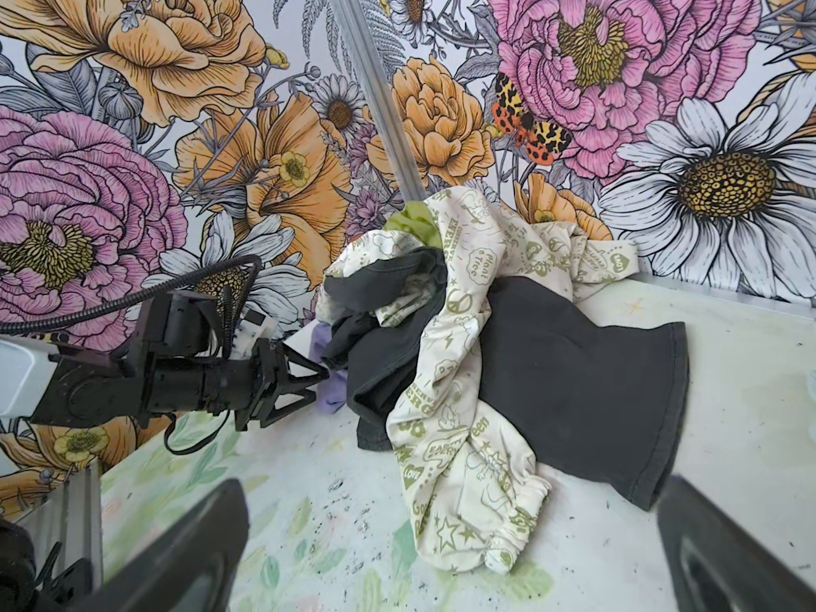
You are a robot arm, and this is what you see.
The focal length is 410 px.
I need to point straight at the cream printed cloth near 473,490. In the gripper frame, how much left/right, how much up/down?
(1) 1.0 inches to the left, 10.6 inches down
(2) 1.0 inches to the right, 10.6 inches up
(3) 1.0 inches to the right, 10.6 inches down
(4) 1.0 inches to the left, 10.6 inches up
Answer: 3
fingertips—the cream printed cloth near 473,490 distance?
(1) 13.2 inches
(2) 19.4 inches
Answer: 1
